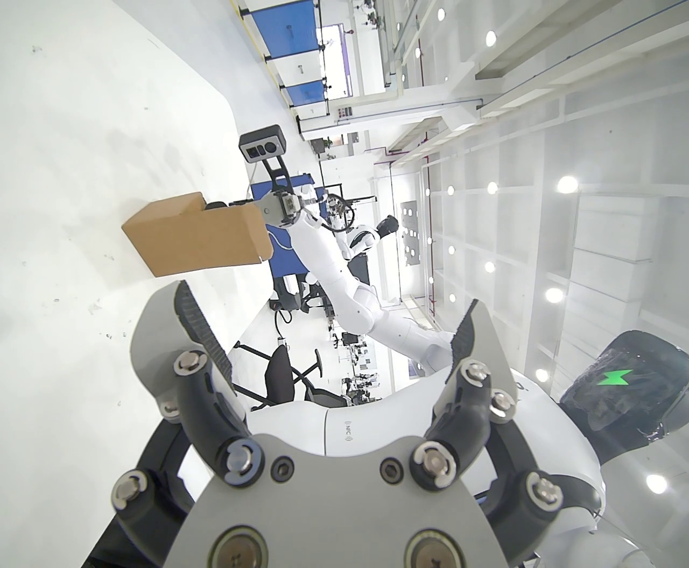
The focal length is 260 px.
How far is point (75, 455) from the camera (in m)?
0.213
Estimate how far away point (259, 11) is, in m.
3.356
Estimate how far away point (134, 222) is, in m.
0.314
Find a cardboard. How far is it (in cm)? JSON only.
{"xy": [173, 233], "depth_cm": 32.5}
